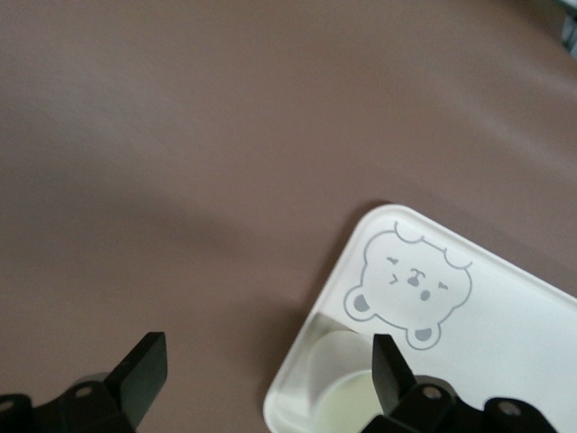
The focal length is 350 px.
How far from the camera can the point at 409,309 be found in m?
0.298

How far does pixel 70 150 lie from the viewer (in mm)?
271

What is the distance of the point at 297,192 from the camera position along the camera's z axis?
0.285 metres

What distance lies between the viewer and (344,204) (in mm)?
289

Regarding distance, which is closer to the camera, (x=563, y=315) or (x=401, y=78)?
(x=401, y=78)

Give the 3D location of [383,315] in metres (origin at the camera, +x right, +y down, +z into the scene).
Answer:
(0.078, 0.081, 0.296)

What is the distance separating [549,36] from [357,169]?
0.194 m

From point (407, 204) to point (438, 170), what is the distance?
3.8 centimetres

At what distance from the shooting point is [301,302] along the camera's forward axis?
0.962ft

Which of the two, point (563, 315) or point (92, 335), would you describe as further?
point (563, 315)

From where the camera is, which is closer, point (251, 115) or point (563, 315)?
point (251, 115)

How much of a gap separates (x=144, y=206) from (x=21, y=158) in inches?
3.94

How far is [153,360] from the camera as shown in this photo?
138 millimetres

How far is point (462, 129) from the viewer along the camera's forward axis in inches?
11.41

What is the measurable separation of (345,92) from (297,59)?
4.7cm

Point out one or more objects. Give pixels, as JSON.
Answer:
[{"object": "cup", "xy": [347, 387]}]

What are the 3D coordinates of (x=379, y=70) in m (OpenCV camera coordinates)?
(0.071, -0.121, 0.281)

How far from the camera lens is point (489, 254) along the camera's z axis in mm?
292
